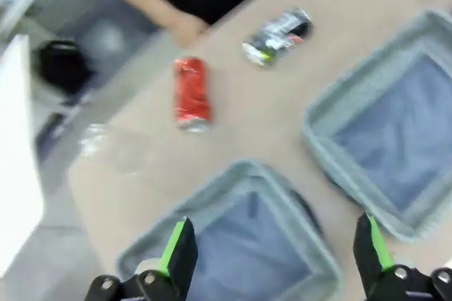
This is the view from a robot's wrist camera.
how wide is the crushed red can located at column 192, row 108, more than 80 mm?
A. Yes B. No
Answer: B. No
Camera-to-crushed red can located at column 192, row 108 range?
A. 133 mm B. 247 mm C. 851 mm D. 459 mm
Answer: D. 459 mm
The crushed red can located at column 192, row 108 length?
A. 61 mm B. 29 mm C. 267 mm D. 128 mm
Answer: D. 128 mm
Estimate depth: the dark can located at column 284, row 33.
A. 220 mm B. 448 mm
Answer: B. 448 mm
